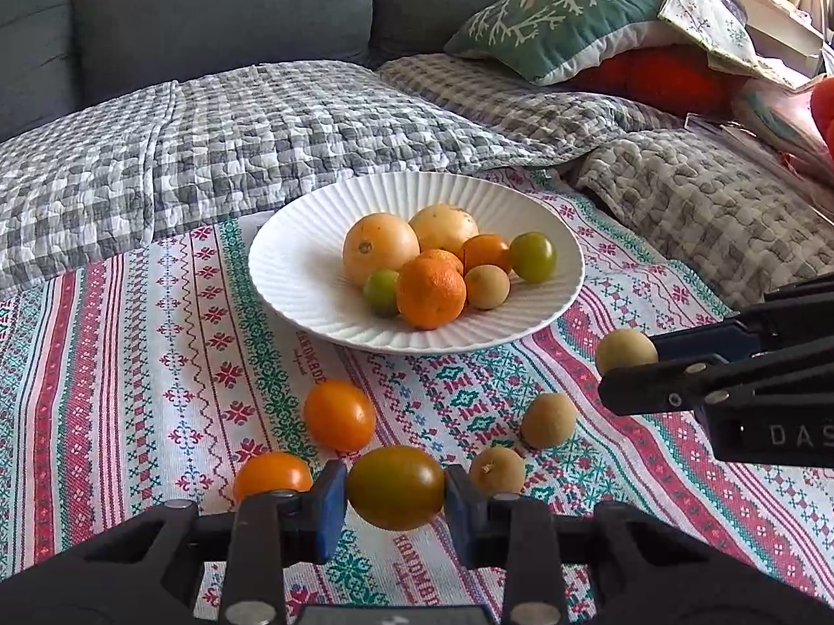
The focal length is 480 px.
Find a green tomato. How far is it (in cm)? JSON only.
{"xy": [532, 253], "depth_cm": 27.3}
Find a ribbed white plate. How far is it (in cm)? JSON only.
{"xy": [295, 253], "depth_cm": 31.3}
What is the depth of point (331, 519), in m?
0.11
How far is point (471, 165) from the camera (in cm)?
41.4
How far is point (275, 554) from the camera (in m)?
0.08
